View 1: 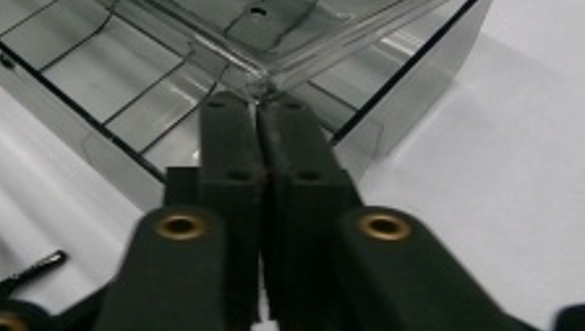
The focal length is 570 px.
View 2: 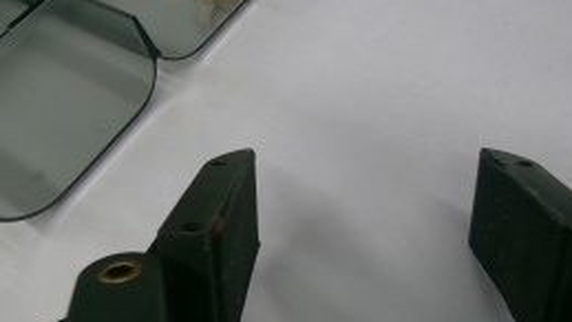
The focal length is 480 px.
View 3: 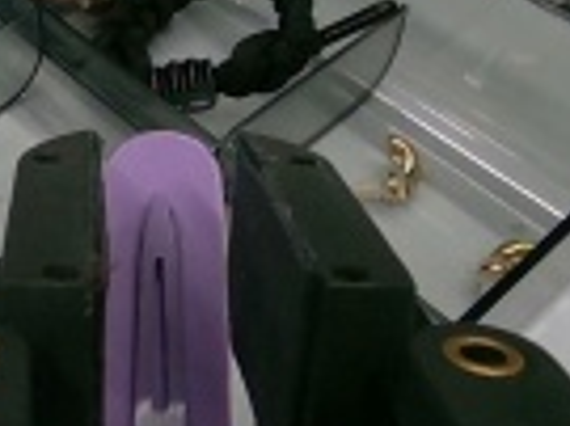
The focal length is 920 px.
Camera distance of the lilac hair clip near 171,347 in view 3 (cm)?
9.0 cm
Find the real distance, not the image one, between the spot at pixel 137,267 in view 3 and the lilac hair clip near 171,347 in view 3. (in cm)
0.9 cm
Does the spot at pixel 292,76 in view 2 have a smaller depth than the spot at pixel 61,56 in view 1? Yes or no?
Yes
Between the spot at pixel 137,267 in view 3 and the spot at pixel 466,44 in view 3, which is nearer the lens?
The spot at pixel 137,267 in view 3
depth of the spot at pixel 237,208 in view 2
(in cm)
8.2 cm
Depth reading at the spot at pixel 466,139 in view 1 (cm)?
19.8 cm
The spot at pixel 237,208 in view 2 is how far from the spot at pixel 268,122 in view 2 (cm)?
5.7 cm
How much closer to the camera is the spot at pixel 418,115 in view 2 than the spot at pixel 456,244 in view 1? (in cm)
4.9 cm
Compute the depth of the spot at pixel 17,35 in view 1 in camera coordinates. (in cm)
18.3 cm
